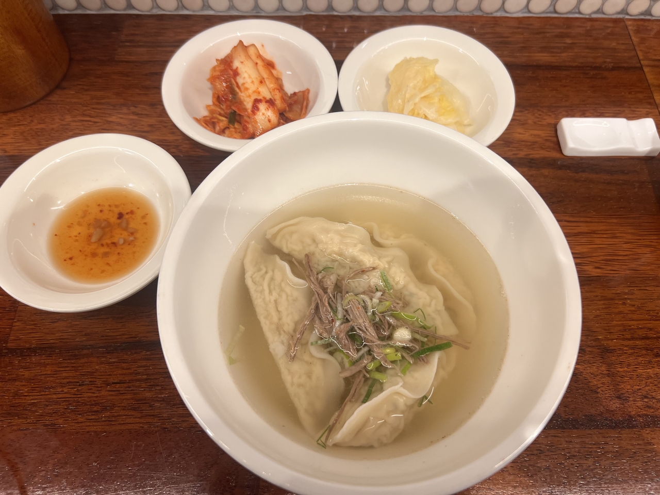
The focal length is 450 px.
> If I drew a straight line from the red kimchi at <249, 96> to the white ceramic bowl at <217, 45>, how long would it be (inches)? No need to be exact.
2 in
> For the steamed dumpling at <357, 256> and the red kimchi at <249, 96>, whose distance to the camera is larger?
The red kimchi
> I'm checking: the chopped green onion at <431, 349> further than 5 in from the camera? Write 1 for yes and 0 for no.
1
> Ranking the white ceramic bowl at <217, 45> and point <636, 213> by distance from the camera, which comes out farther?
The white ceramic bowl at <217, 45>
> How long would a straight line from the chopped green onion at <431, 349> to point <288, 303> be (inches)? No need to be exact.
3 in
